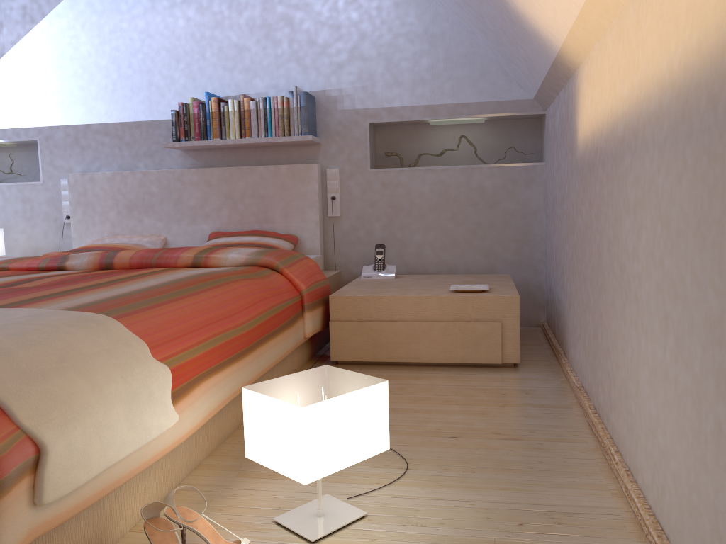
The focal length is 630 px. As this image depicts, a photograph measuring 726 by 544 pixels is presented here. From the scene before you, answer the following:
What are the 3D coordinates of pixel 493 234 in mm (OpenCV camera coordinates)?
(759, -217, 3668)

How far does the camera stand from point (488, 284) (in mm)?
3158

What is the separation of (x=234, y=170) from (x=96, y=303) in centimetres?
217

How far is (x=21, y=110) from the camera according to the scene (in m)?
4.12

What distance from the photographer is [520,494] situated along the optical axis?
1597mm

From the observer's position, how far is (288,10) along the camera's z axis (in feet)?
12.3

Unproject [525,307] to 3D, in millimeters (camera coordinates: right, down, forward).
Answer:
(949, 205, 3681)

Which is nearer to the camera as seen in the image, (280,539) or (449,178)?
(280,539)

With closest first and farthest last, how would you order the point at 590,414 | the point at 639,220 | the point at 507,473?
1. the point at 639,220
2. the point at 507,473
3. the point at 590,414

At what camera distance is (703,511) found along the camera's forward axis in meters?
1.08

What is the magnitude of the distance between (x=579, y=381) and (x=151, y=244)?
2.64m

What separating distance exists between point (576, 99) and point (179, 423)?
1.88m

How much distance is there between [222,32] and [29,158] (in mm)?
1782

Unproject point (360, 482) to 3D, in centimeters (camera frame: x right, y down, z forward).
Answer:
(-1, 57, 169)

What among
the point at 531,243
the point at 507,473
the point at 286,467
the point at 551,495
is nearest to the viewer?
the point at 286,467

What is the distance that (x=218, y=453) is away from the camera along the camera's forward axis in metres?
1.92

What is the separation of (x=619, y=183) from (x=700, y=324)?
2.34 feet

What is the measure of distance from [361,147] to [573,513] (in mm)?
2660

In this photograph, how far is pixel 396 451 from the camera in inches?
74.8

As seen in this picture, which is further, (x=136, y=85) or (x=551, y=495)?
(x=136, y=85)

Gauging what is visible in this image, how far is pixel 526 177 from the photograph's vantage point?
11.8 feet

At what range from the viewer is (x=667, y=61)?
4.15ft
